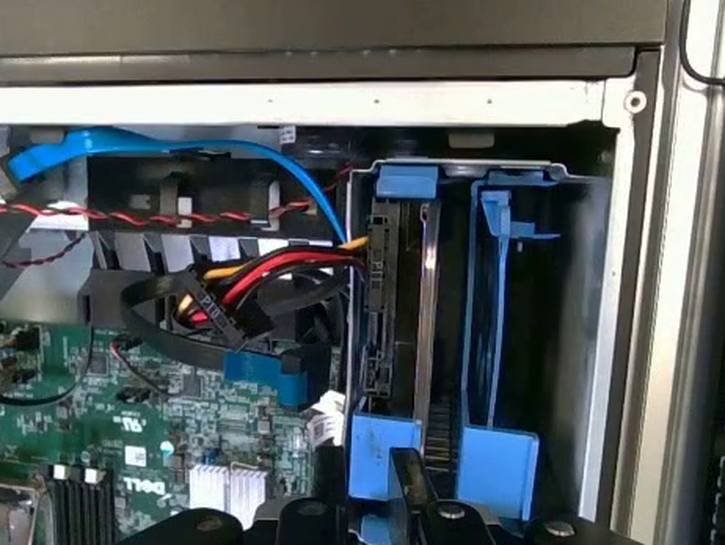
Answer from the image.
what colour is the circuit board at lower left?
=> Green
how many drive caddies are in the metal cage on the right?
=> There are two drive caddies in the cage.
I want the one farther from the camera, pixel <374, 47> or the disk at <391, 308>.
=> disk at <391, 308>
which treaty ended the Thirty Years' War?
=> The Peace of Westphalia ended it in 1648.
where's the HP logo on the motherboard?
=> No HP logo, it says DELL
